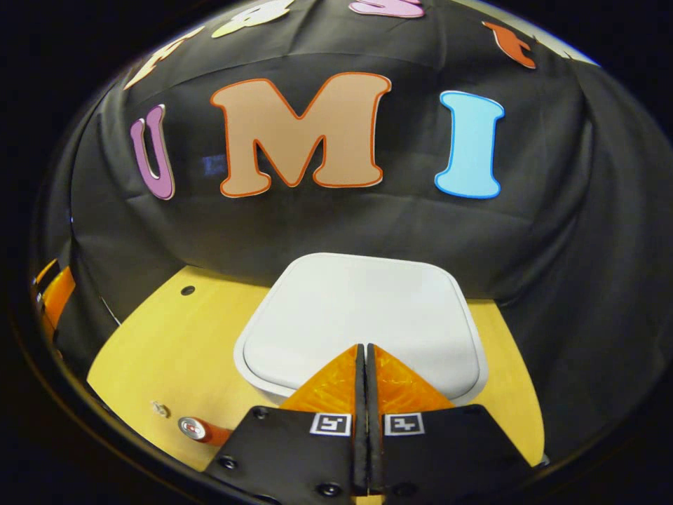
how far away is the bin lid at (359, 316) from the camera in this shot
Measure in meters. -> Approx. 0.190 meters.
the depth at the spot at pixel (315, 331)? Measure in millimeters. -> Approx. 175 millimeters.
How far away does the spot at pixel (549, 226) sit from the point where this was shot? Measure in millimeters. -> Approx. 386 millimeters.
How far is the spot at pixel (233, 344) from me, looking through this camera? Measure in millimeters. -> Approx. 436 millimeters.
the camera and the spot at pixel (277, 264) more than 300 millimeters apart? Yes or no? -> Yes.
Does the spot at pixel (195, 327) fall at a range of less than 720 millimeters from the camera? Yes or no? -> Yes.
